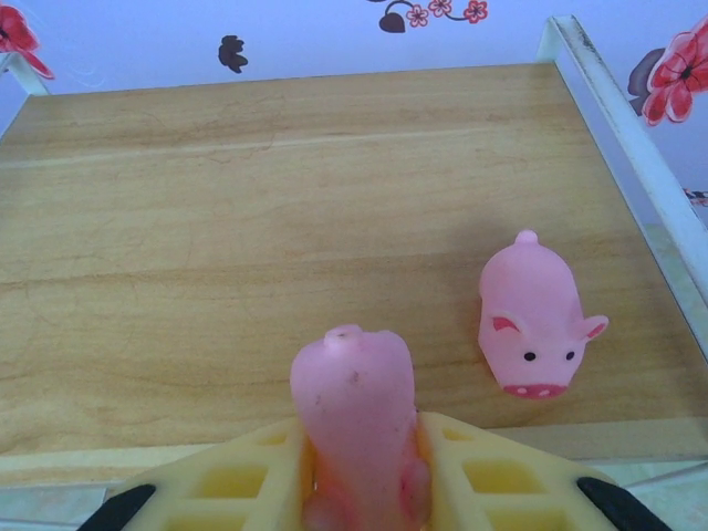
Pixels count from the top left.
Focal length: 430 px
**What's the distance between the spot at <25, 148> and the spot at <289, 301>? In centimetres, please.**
16.7 cm.

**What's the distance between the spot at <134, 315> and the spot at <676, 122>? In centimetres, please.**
54.2 cm.

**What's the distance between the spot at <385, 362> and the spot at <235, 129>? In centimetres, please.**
17.3 cm.

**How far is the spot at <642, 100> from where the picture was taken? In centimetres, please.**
43.8 cm.

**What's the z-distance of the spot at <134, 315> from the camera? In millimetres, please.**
157 mm.

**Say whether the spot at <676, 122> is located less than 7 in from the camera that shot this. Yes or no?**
No.

